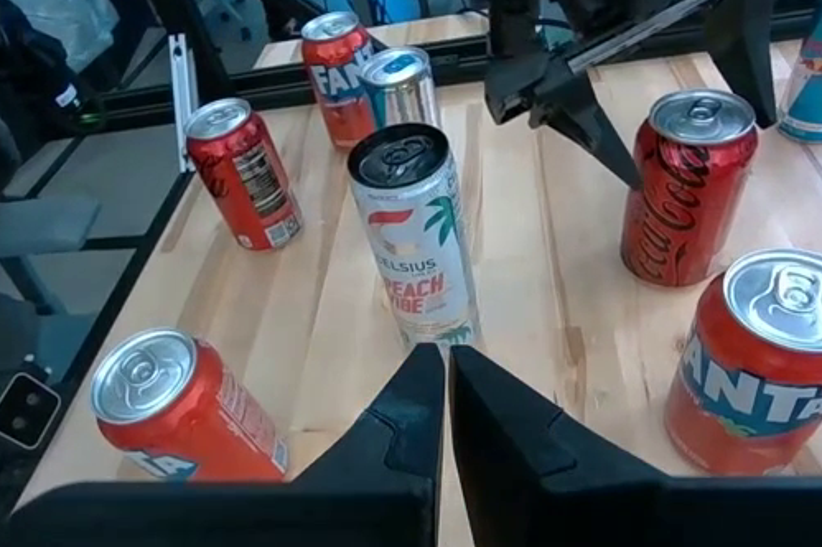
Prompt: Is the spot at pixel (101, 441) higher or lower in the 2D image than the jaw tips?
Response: In the 2D image, the spot at pixel (101, 441) appears lower than the jaw tips.

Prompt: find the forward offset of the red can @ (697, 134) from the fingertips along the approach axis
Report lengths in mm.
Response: 209 mm.

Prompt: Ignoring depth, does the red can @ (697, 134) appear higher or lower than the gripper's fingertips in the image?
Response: The red can @ (697, 134) is higher in the image.

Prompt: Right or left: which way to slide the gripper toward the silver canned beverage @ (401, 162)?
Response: Left.

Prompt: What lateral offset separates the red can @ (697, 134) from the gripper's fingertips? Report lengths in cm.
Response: About 15 cm right.

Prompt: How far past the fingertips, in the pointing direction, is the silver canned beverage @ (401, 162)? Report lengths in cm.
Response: Roughly 18 cm.

